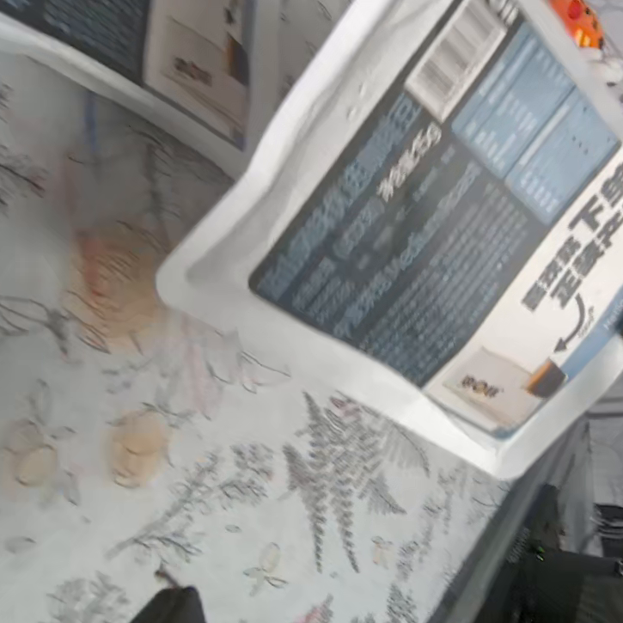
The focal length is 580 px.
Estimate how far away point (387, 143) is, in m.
0.123
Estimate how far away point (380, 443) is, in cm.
25.9
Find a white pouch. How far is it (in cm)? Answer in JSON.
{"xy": [438, 234], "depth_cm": 13.6}
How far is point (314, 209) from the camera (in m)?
0.122
